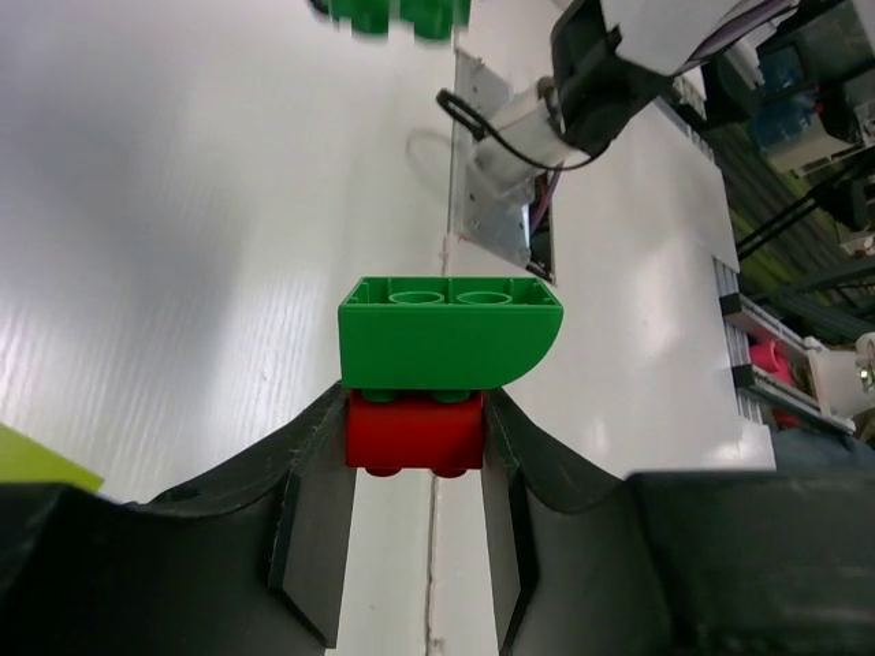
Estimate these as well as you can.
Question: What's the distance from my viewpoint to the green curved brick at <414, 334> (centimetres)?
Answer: Around 11.4 cm

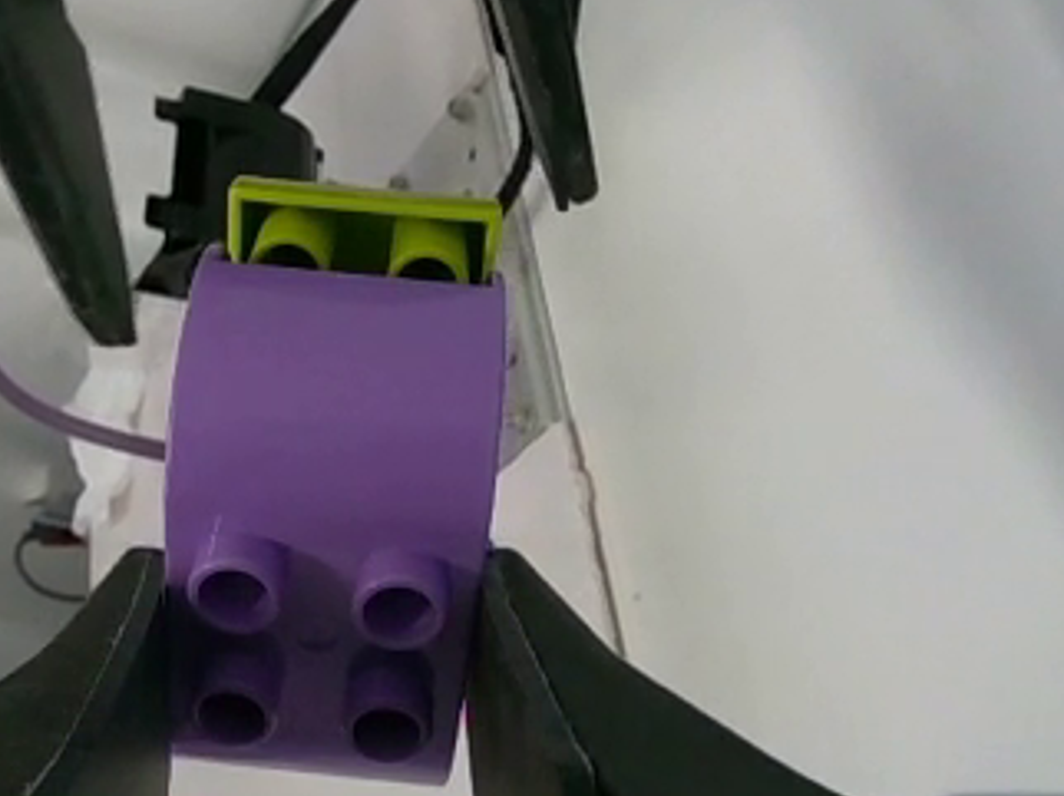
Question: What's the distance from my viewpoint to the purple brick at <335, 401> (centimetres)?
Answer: Around 12.4 cm

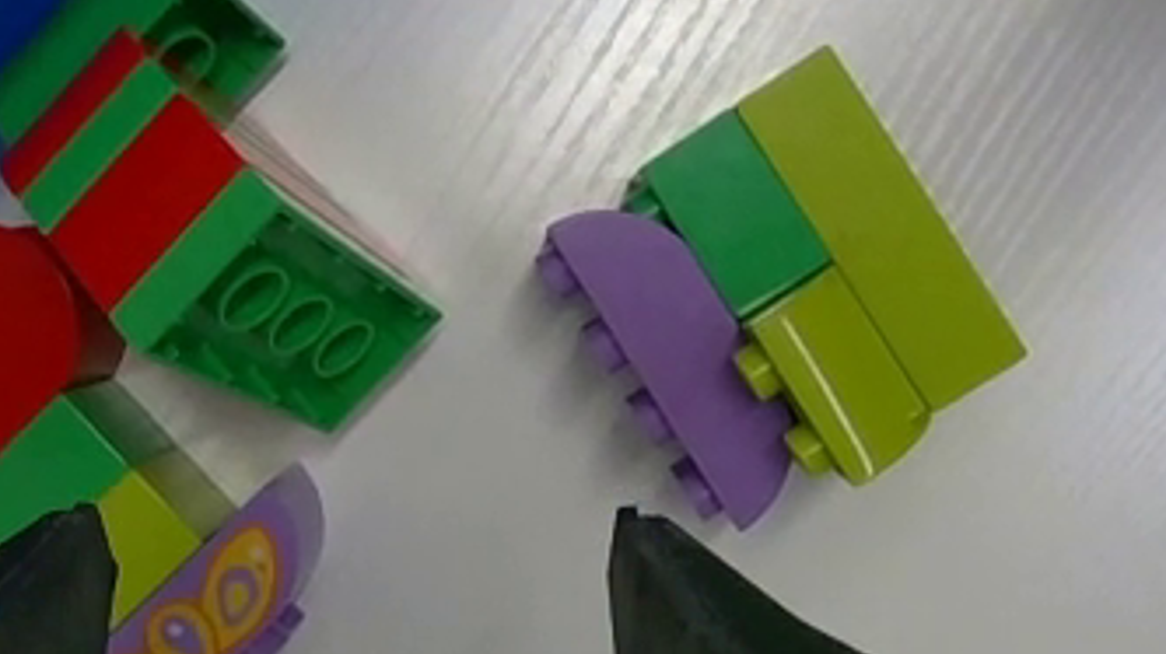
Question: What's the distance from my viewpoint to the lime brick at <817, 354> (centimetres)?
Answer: Around 22.3 cm

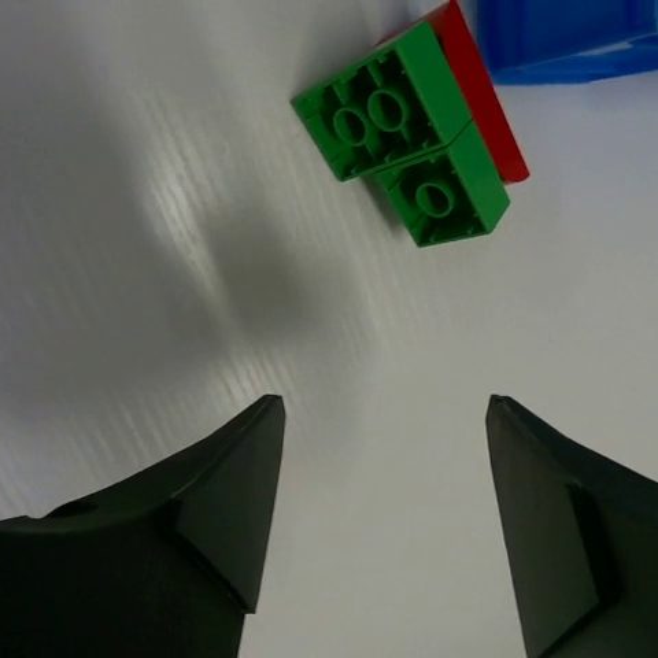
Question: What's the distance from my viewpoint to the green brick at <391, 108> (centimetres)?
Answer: Around 16.8 cm

